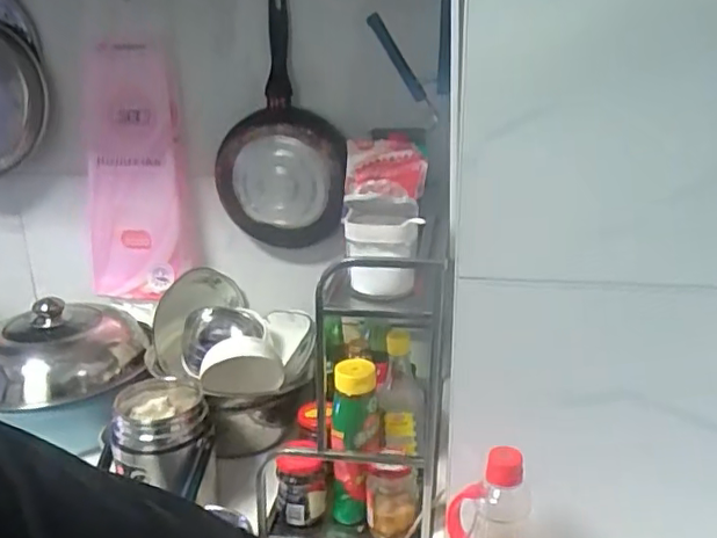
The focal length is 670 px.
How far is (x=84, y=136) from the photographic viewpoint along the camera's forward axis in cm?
130.1

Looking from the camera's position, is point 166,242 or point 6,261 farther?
point 6,261

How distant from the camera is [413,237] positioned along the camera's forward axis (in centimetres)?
81.0

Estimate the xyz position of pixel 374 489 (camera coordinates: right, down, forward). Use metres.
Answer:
(0.021, 0.299, 0.902)

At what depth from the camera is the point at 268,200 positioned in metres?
1.229

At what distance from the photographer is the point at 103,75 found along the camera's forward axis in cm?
130.2

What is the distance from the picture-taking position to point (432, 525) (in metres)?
0.870

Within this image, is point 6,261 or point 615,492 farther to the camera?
point 6,261

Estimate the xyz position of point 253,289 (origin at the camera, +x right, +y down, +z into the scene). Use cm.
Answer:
(-21.4, 4.1, 136.1)

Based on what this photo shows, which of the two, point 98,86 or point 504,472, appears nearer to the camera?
point 504,472

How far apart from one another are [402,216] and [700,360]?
36.3 cm

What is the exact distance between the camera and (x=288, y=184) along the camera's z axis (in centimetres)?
121.4

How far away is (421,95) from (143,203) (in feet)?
1.931

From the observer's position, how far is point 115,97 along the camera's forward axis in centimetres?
128.7

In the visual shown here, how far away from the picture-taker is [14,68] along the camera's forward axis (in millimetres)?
1347

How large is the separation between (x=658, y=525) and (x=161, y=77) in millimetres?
1113

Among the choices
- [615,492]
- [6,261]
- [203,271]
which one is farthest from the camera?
[6,261]

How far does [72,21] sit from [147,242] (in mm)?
477

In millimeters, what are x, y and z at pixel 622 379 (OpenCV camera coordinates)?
(278, 117, 703)

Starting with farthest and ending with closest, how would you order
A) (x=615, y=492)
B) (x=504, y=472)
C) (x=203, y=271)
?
(x=203, y=271) > (x=615, y=492) > (x=504, y=472)

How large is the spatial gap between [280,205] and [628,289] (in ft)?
2.344

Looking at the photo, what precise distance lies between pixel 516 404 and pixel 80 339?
799mm

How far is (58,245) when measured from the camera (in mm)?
1385
